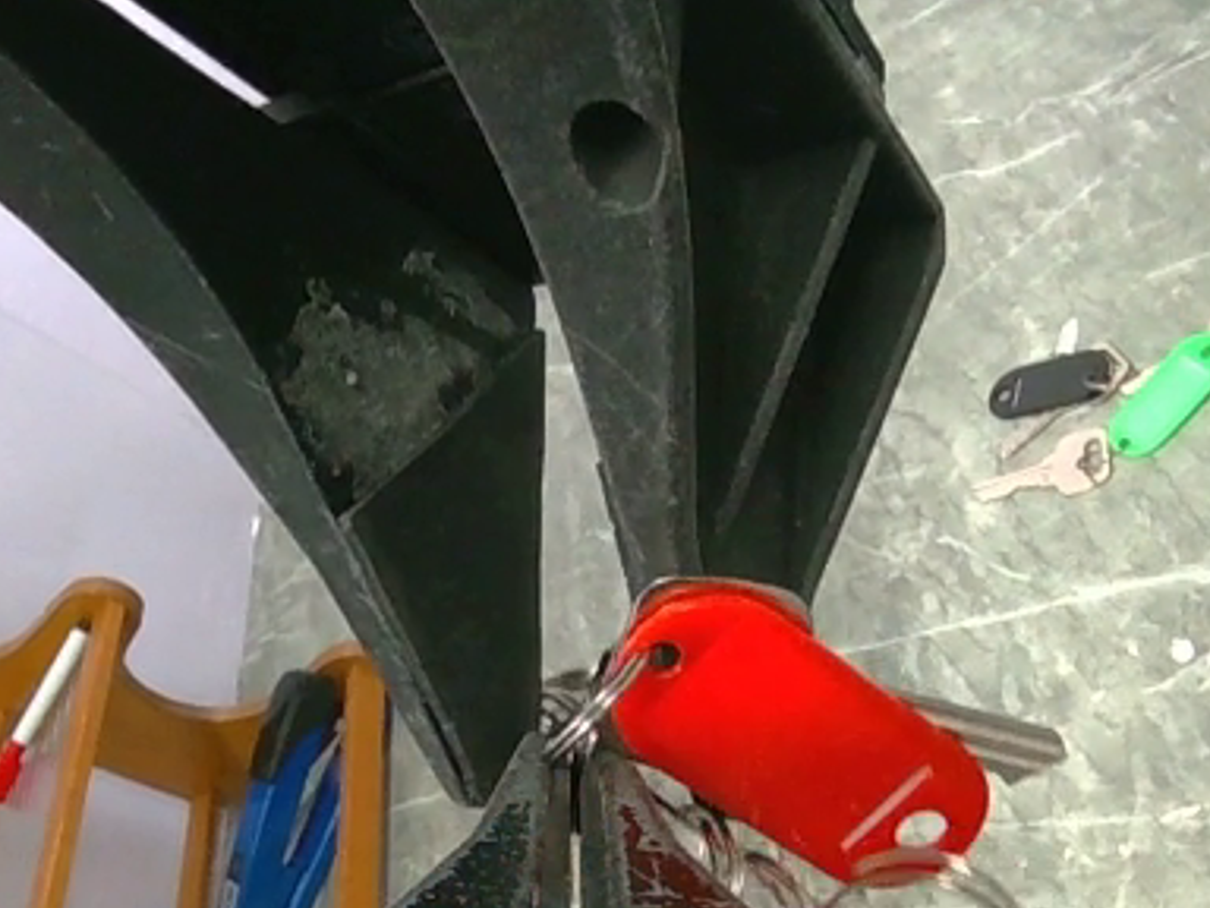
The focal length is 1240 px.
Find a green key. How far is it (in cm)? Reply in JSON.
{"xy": [1198, 364], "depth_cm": 41.2}
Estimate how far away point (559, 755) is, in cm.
13.8
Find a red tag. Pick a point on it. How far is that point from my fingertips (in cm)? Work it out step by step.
Where the fingertips would meet: pixel (608, 780), depth ≈ 14.9 cm
Red tag: pixel (742, 707), depth ≈ 13.5 cm
Forward = object depth - fingertip depth = 13.5 - 14.9 = -1.4 cm
Right of the fingertips ≈ 1.4 cm
Down from the fingertips ≈ -1.0 cm
Straight-line distance = √(forward² + right² + down²) = √((-1.4)² + 1.4² + (-1.0)²) = 2.2 cm
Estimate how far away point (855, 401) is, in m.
0.156
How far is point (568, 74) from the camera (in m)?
0.104
